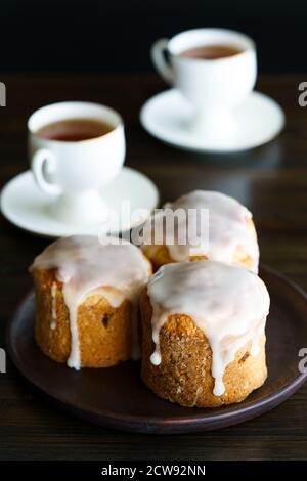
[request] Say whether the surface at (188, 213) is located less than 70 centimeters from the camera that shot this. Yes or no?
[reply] no
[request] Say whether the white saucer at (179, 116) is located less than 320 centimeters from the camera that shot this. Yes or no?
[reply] yes
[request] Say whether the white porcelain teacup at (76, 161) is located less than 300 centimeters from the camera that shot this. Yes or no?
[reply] yes
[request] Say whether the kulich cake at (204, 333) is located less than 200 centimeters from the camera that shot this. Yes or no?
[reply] yes
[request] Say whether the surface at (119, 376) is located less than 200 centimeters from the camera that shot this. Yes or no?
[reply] yes
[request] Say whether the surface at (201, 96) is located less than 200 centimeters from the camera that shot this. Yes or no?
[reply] yes
